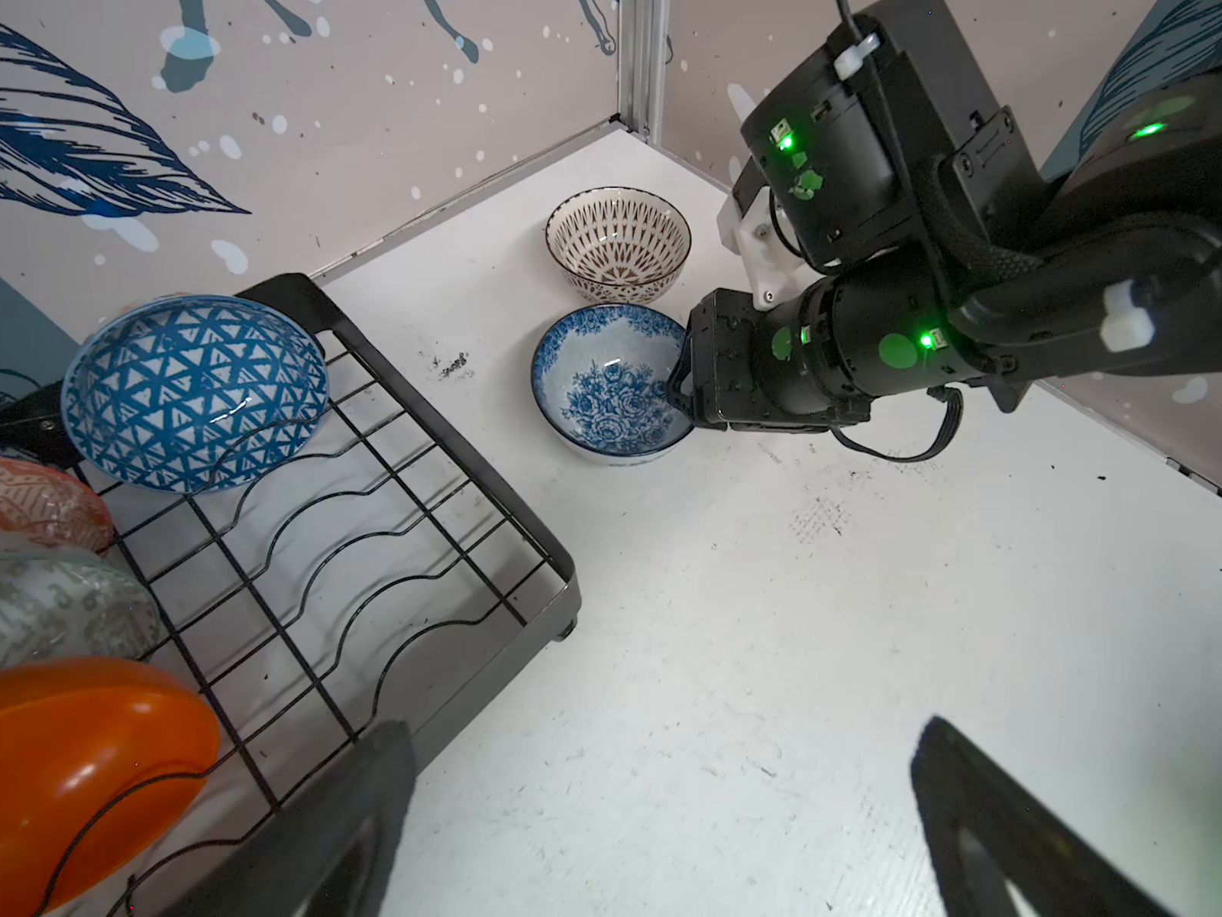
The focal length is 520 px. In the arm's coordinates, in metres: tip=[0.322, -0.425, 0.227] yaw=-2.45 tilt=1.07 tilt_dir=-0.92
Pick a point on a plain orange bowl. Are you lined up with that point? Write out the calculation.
Plain orange bowl: at (48, 737)
Spot straight below the gripper: (624, 801)
Gap right in the image ≈ -0.228 m
Gap up in the image ≈ 0.018 m
Image right, in the arm's axes = (cos(yaw), sin(yaw)) = (cos(-2.45), sin(-2.45)) = (-0.770, -0.638)
Image up, in the arm's axes = (-sin(yaw), cos(yaw)) = (0.638, -0.770)
Move = gap right · image right + gap up · image up = -0.228 · (-0.770, -0.638) + 0.018 · (0.638, -0.770) = (0.187, 0.132) m
Goal = tip + move = (0.322, -0.425) + (0.187, 0.132) = (0.509, -0.293) m
Length of the move = √(0.187² + 0.132²) = 0.229 m
Lined up (within 0.02 m)? 0.229 ≥ 0.02, so no
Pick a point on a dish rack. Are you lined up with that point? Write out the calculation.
Dish rack: at (318, 638)
Spot straight below the gripper: (624, 801)
Gap right in the image ≈ -0.168 m
Gap up in the image ≈ 0.069 m
Image right, in the arm's axes = (cos(yaw), sin(yaw)) = (cos(-2.45), sin(-2.45)) = (-0.770, -0.638)
Image up, in the arm's axes = (-sin(yaw), cos(yaw)) = (0.638, -0.770)
Move = gap right · image right + gap up · image up = -0.168 · (-0.770, -0.638) + 0.069 · (0.638, -0.770) = (0.173, 0.054) m
Goal = tip + move = (0.322, -0.425) + (0.173, 0.054) = (0.495, -0.371) m
Length of the move = √(0.173² + 0.054²) = 0.181 m
Lined up (within 0.02 m)? 0.181 ≥ 0.02, so no
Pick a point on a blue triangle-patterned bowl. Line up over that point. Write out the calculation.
Blue triangle-patterned bowl: at (196, 387)
Spot straight below the gripper: (624, 801)
Gap right in the image ≈ -0.278 m
Gap up in the image ≈ 0.204 m
Image right, in the arm's axes = (cos(yaw), sin(yaw)) = (cos(-2.45), sin(-2.45)) = (-0.770, -0.638)
Image up, in the arm's axes = (-sin(yaw), cos(yaw)) = (0.638, -0.770)
Move = gap right · image right + gap up · image up = -0.278 · (-0.770, -0.638) + 0.204 · (0.638, -0.770) = (0.344, 0.020) m
Goal = tip + move = (0.322, -0.425) + (0.344, 0.020) = (0.666, -0.405) m
Length of the move = √(0.344² + 0.020²) = 0.345 m
Lined up before the move (within 0.02 m)? 0.345 ≥ 0.02, so no
